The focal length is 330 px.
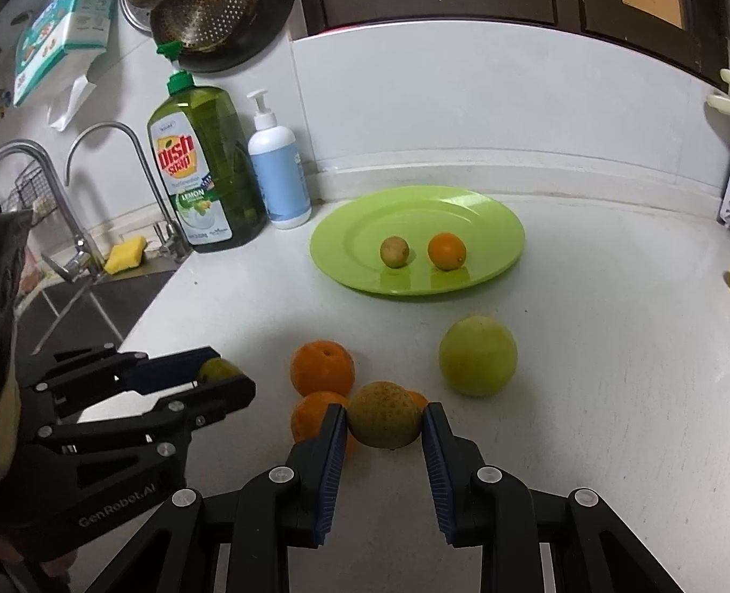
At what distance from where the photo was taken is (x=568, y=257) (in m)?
0.29

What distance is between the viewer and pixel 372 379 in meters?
0.22

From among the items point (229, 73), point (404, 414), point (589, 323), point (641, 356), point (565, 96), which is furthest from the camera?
point (229, 73)

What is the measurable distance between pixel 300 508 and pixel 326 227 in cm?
32.9

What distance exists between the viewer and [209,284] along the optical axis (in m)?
0.36

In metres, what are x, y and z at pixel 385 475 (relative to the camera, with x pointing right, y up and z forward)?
(0.011, -0.101, 0.167)

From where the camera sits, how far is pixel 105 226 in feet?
1.86

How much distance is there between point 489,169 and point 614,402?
344mm

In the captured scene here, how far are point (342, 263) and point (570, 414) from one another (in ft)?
0.76

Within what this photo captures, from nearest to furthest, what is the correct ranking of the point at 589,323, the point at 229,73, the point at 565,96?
1. the point at 589,323
2. the point at 565,96
3. the point at 229,73

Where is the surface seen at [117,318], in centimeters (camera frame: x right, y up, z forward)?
(-35.5, -2.3, 37.7)

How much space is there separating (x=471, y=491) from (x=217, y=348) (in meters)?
0.26

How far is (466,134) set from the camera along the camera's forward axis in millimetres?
397

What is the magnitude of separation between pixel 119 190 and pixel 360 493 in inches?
27.26

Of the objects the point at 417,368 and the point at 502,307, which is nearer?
the point at 417,368

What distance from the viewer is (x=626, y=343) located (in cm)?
20.2

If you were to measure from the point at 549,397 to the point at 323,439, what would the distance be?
163 mm

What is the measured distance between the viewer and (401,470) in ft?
0.55

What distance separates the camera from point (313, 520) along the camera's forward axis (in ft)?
0.21

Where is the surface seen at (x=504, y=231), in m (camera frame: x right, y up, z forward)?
(0.142, 0.069, 0.316)

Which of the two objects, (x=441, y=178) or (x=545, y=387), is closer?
(x=545, y=387)

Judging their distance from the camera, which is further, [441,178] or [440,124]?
[441,178]

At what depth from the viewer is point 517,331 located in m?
0.23
